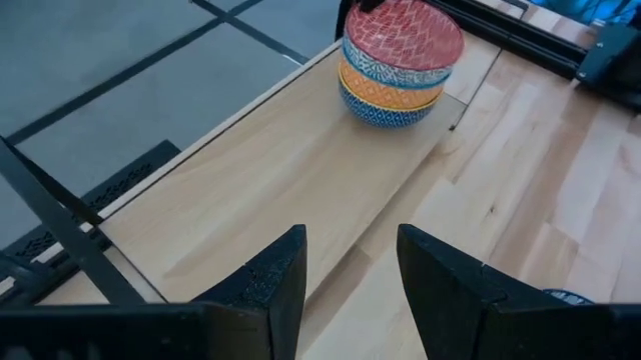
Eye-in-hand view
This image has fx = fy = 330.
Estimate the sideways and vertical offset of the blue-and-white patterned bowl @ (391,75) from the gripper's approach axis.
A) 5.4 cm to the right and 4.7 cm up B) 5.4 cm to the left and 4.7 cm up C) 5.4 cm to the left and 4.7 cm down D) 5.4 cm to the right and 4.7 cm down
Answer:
A)
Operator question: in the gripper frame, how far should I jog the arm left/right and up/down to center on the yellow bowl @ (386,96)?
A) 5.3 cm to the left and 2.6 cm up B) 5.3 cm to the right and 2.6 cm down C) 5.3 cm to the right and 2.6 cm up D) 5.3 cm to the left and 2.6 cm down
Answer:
C)
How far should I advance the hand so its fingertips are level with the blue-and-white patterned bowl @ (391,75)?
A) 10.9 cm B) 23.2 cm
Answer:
B)
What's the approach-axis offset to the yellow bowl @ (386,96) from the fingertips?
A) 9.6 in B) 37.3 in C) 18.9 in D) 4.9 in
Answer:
A)
